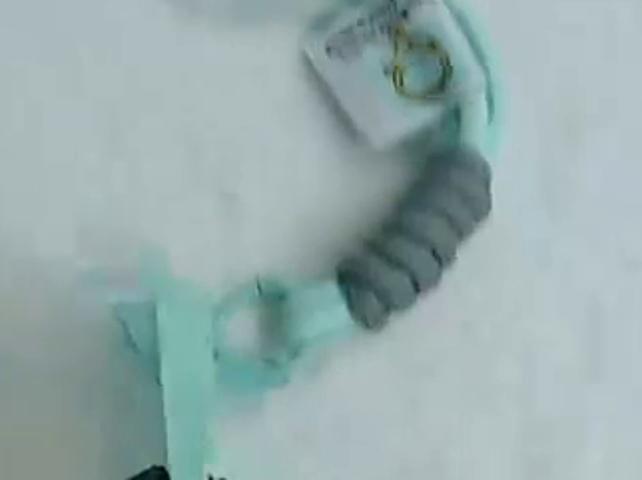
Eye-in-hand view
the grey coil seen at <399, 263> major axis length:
4cm
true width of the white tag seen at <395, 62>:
3cm
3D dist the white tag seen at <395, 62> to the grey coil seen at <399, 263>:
5cm
